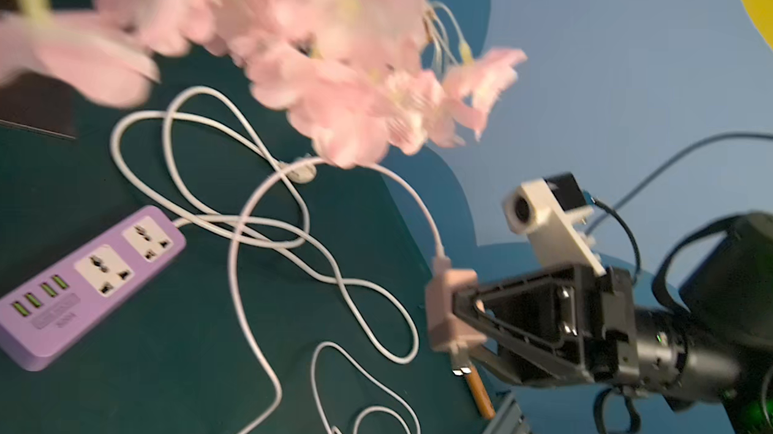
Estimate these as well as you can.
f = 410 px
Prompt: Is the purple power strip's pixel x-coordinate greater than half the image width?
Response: no

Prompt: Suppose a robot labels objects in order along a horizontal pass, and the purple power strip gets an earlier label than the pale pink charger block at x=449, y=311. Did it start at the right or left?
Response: left

